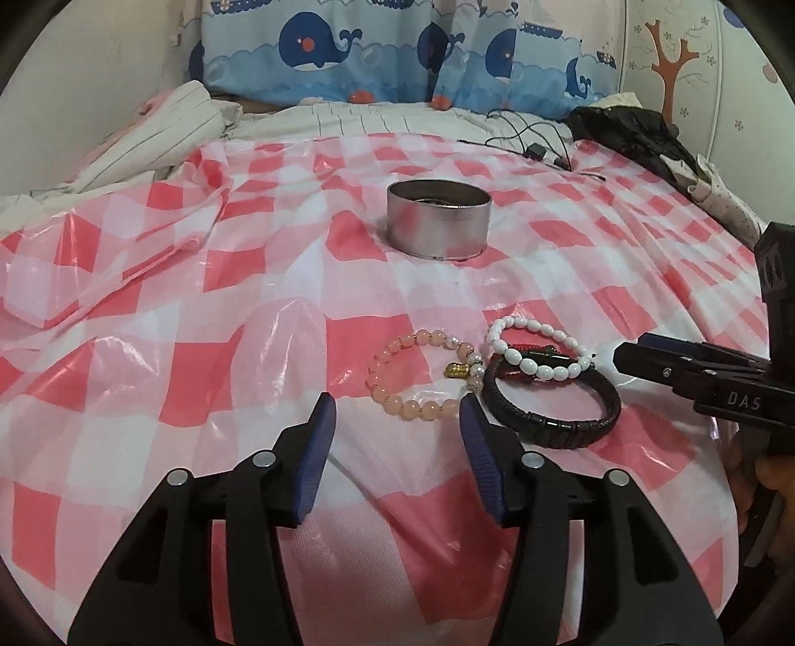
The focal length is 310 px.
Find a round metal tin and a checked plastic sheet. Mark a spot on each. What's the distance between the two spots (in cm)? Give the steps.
Round metal tin: at (439, 218), depth: about 23.1 cm
Checked plastic sheet: at (198, 298), depth: about 17.5 cm
Gap across the image: about 18.0 cm
Depth gap = 23.1 - 17.5 = 5.6 cm
Total distance = sqrt(gap across the image^2 + depth gap^2) = sqrt(18.0^2 + 5.6^2) = 18.9 cm
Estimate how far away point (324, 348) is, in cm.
15.8
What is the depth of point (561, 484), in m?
0.063
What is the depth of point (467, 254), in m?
0.254
